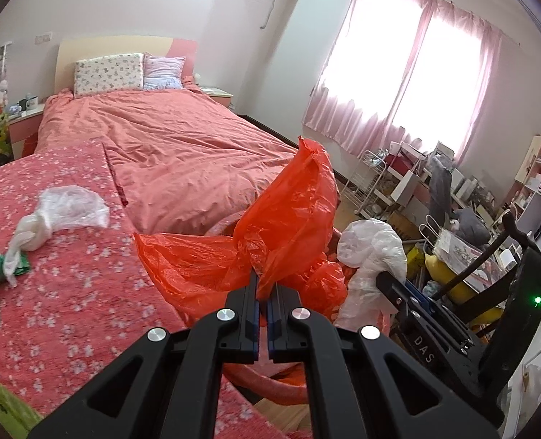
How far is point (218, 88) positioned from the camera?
2.490m

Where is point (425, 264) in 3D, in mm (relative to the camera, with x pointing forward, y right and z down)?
(1032, 888, 261)

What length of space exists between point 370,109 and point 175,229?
2236 millimetres

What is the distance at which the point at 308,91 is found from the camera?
238.1cm

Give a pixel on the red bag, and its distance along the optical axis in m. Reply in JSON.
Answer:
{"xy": [286, 226], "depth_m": 0.112}

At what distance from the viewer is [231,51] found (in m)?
2.198

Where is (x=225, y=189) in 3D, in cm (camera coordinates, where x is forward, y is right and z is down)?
(75.8, -15.8, -10.3)

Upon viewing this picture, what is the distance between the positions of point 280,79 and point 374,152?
1600 mm

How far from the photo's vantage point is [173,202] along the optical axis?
629mm

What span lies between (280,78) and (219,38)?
0.991 m

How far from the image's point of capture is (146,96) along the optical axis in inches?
55.75

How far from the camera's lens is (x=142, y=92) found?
1.470 meters

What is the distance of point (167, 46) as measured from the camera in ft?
5.130

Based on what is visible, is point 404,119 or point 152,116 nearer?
point 152,116

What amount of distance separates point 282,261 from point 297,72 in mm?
2983

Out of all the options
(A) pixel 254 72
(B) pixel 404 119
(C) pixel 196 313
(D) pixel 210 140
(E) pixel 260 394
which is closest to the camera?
(C) pixel 196 313

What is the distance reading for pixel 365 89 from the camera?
6.279 feet

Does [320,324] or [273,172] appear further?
[273,172]
